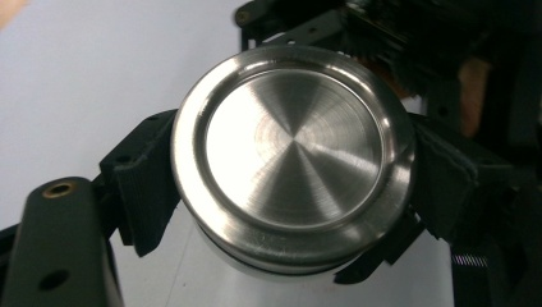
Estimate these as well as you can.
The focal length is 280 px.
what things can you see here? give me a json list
["round silver metal object", "black gripper fingers", "white surface", "dark blurry equipment in the background"]

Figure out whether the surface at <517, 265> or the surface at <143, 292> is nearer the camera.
The surface at <517, 265>

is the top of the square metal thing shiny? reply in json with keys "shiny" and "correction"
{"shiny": true, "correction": "the metal thing is round, not square"}

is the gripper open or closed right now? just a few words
closed around an object

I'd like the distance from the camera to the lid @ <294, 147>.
Approximately 8.3 cm

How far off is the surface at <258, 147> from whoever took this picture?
Approximately 8.3 cm

